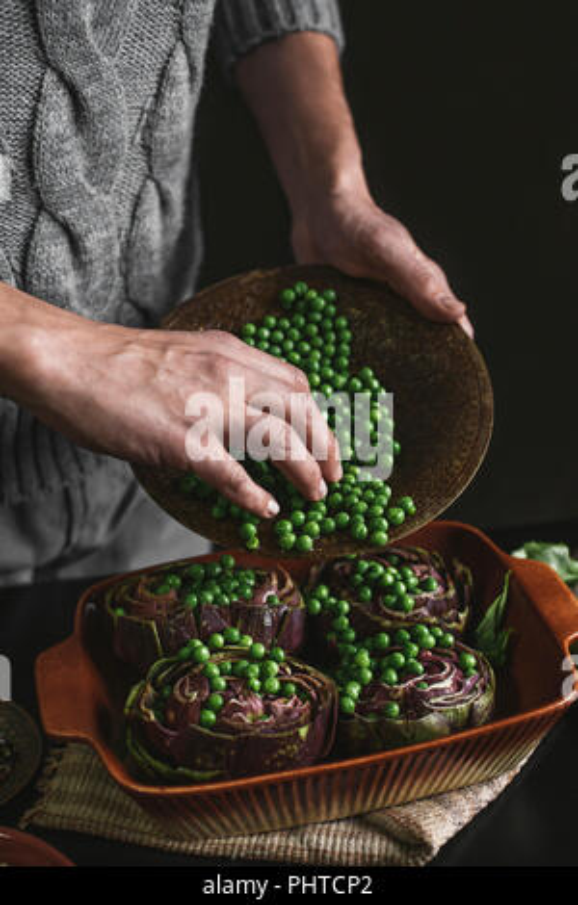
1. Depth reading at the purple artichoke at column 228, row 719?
0.669 m
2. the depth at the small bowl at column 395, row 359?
0.816 m
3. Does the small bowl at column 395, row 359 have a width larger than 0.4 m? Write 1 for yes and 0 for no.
0
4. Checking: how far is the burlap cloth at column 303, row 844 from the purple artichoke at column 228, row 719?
0.080 m
